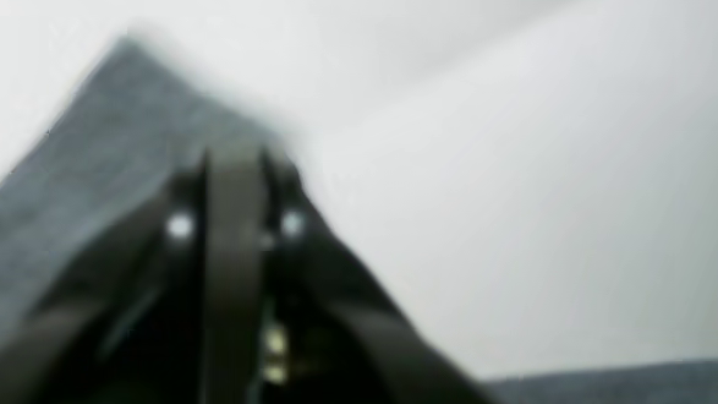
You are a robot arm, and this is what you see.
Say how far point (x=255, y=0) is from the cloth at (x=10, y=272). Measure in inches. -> Looks like 4 in.
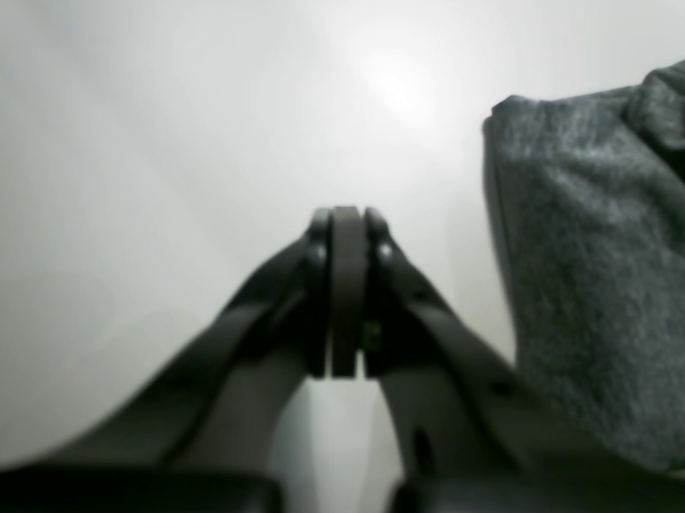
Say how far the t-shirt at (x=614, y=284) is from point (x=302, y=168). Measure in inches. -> Looks like 5 in.
